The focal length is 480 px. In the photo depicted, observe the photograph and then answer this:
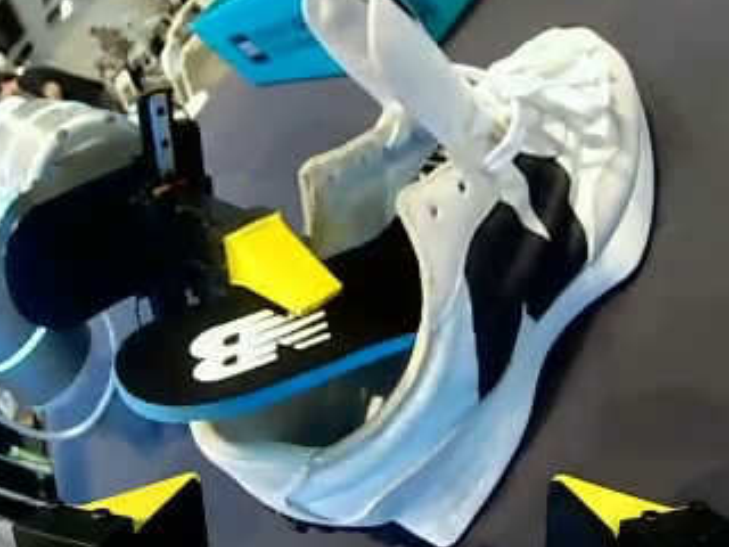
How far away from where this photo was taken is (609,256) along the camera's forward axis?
193 millimetres

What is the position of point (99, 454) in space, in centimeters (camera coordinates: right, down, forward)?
(-31.2, 20.4, 46.8)

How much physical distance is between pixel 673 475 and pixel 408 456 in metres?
0.108

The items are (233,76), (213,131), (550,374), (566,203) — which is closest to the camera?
(566,203)

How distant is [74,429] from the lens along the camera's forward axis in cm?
52.2

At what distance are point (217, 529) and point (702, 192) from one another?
0.366 metres

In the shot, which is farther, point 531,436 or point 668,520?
point 531,436

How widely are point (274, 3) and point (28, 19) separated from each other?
25.713ft

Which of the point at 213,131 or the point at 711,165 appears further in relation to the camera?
the point at 213,131

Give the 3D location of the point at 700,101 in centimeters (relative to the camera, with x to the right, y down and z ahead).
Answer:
(19.1, -10.4, 21.4)

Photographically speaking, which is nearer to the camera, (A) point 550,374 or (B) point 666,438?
(B) point 666,438

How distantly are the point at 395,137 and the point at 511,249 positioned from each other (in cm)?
6.9

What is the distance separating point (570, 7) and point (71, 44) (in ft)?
25.654

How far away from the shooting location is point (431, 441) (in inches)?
6.41

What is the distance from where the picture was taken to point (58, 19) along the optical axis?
543.3 centimetres

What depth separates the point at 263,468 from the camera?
146 millimetres

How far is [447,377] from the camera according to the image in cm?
15.8

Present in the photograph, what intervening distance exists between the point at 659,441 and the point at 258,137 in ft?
1.722

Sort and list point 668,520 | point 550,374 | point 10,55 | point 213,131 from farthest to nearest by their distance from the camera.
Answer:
point 10,55 → point 213,131 → point 550,374 → point 668,520

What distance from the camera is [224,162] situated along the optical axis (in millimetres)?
598

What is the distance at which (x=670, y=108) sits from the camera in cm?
22.6

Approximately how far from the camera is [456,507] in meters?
0.186

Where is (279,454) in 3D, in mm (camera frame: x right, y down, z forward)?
(-28, 59, 147)
